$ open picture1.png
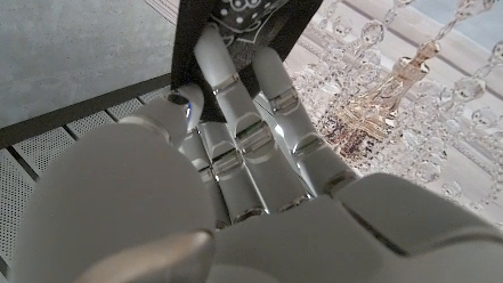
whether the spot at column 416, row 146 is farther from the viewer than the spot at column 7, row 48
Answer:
Nope.
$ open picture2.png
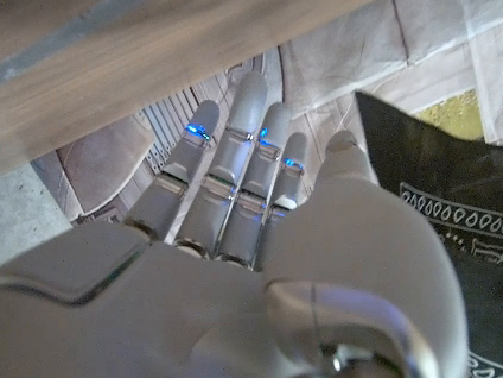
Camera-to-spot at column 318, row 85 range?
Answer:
About 40.2 cm.
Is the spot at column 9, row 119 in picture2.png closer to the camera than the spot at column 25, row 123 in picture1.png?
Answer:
Yep.
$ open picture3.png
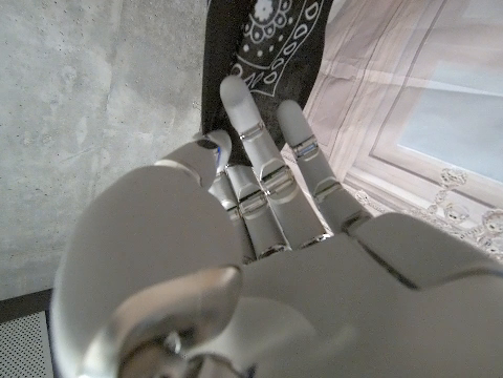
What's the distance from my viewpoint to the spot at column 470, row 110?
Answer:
About 24.6 cm.
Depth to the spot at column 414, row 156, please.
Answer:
About 28.3 cm.
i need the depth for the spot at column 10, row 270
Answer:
About 71.3 cm.
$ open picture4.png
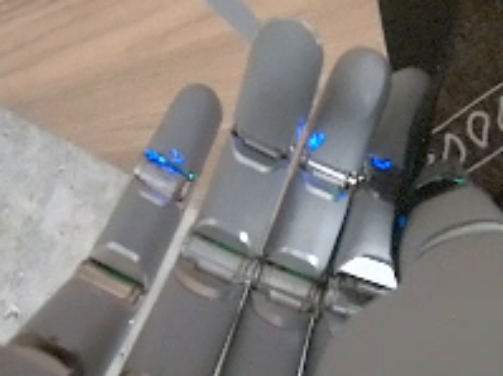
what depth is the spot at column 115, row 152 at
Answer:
About 50.0 cm.
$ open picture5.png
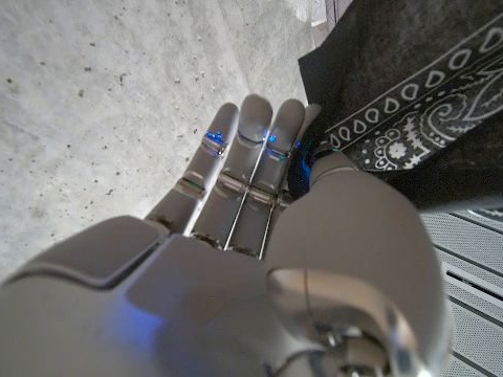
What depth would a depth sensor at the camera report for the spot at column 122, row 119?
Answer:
About 37.1 cm.
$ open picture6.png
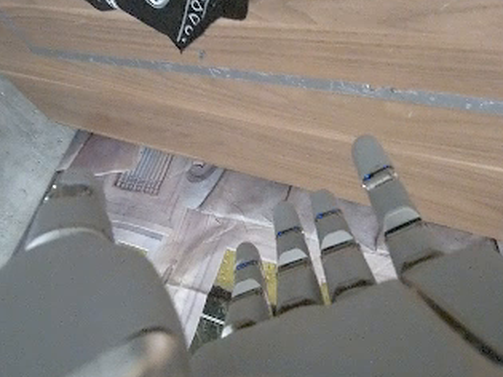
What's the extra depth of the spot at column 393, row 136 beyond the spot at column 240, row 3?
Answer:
About 14.8 cm.
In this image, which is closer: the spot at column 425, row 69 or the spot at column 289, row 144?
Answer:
The spot at column 425, row 69.
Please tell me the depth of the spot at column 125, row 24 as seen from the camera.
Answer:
About 53.3 cm.
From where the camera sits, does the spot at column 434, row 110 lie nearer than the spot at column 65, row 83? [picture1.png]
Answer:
Yep.
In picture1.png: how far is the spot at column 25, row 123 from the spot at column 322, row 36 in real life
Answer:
About 109.7 cm.
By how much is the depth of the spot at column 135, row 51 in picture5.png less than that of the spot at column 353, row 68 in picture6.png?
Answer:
6.8 cm.
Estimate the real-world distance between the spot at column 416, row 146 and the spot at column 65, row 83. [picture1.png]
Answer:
About 114.7 cm.
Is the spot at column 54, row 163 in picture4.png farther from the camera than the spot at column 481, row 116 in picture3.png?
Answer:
Yep.
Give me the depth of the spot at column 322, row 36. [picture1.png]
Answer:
About 32.1 cm.
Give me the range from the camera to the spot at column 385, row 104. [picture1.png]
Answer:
About 32.9 cm.
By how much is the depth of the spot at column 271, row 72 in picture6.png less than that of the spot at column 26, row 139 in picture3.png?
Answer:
10.1 cm.
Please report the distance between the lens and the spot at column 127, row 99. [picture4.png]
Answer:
About 41.4 cm.
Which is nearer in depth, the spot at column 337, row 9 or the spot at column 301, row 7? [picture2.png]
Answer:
The spot at column 301, row 7.
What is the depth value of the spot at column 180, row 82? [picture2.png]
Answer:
About 37.0 cm.
